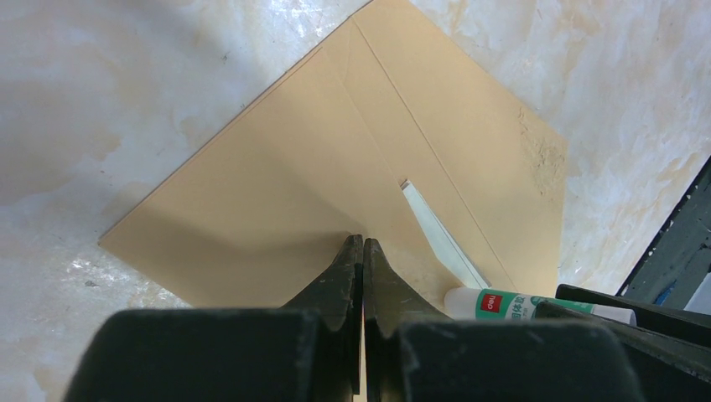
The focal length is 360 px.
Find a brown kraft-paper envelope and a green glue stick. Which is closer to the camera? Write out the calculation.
Brown kraft-paper envelope: pixel (386, 112), depth ≈ 14.1 cm
Green glue stick: pixel (469, 303), depth ≈ 17.2 cm
Depths: 14.1 < 17.2
Closer to the camera: brown kraft-paper envelope
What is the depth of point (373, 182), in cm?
14.8
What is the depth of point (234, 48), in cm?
11.1
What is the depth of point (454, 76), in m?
0.151
